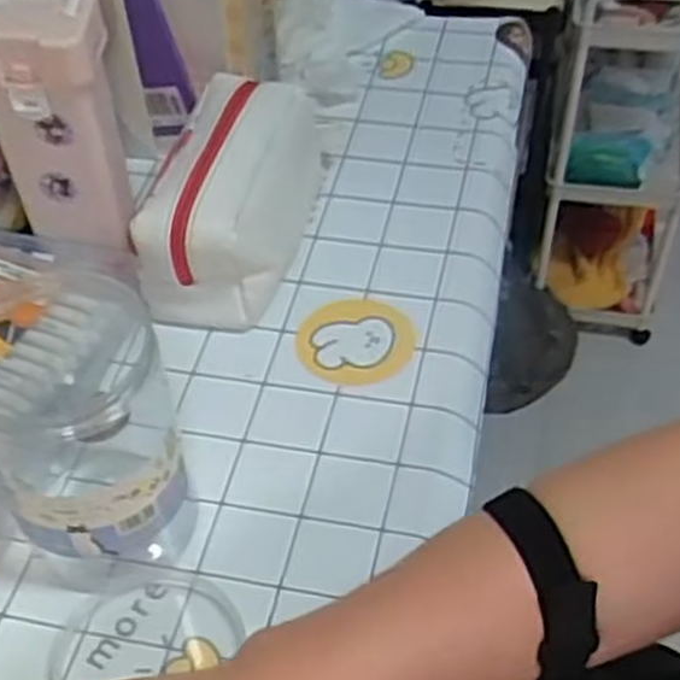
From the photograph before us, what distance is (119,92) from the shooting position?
784 millimetres

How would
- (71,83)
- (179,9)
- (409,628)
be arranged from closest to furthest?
1. (409,628)
2. (71,83)
3. (179,9)

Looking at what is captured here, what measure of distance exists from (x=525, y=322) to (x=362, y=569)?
40.3 centimetres

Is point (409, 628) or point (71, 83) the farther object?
point (71, 83)

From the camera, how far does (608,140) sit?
1594 millimetres

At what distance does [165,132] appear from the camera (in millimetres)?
809

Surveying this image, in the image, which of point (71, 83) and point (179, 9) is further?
point (179, 9)

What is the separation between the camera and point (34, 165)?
2.215ft

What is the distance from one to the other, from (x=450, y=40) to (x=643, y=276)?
0.983m

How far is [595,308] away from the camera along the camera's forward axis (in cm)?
176.4

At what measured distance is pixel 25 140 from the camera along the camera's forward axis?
660mm

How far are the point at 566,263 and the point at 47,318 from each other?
1.311m

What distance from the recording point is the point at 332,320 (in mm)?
684

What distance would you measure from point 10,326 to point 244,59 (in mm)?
290

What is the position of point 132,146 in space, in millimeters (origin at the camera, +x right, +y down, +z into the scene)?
(-169, -153, 818)

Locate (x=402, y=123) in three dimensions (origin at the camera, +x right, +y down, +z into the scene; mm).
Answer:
(53, -179, 862)

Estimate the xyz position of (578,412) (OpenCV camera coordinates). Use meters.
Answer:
(0.482, 0.152, 1.957)

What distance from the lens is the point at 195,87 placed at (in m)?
0.780

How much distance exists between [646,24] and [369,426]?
1034 millimetres

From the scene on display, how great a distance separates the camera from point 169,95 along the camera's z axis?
0.784 m

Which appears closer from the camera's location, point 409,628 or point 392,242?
point 409,628

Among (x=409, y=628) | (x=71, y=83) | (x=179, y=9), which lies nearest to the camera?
(x=409, y=628)

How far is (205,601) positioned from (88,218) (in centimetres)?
31.9
